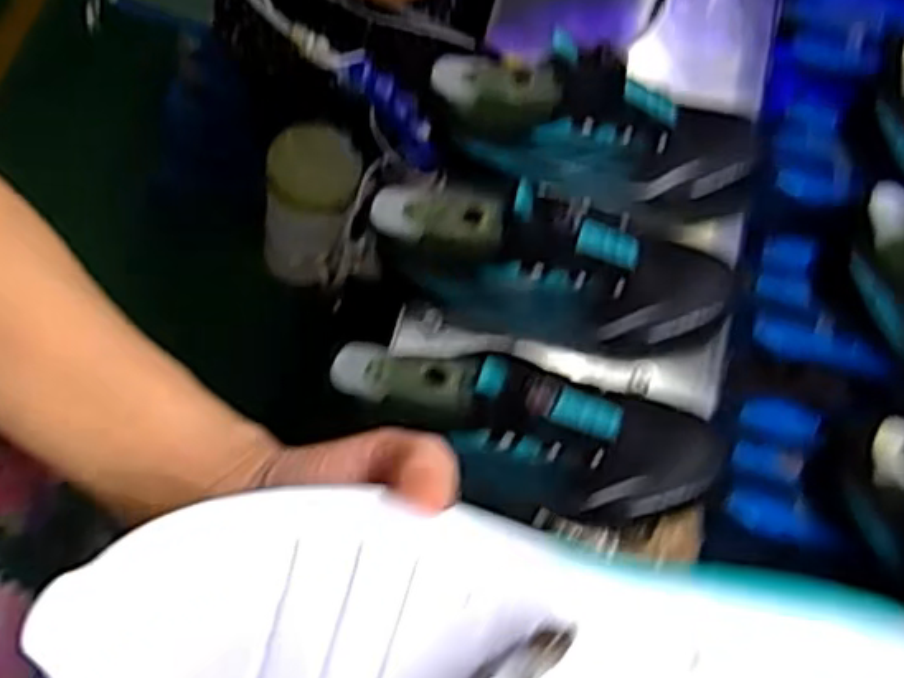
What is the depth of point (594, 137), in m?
0.628
